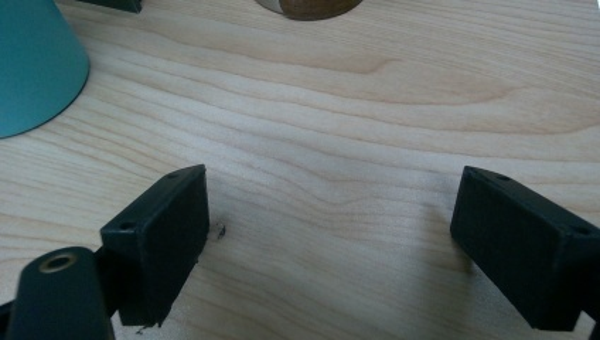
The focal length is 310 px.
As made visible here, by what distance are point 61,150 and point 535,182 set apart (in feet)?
0.575

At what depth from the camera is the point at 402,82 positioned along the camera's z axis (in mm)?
130

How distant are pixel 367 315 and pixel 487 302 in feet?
0.118

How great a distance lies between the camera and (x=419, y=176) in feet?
0.360

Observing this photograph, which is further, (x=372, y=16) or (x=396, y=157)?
(x=372, y=16)

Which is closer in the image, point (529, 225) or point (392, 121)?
point (529, 225)

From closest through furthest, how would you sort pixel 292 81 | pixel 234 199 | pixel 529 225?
pixel 529 225 < pixel 234 199 < pixel 292 81

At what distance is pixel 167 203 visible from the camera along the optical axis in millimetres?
67

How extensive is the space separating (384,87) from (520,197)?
0.076 meters

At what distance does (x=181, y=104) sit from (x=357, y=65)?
7.7 cm

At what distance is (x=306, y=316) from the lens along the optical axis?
8.9 centimetres

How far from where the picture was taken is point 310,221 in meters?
0.102

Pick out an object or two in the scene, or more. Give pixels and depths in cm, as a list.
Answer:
- teal cup [29, 63]: 10.8 cm

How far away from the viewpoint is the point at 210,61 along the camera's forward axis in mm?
138

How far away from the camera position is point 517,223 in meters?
0.066

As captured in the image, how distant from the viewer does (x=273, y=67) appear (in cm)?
13.6

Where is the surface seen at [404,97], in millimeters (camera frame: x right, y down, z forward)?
(43, -30, 127)

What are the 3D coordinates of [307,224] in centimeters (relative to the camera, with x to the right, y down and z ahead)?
(0.3, 1.8, 10.2)
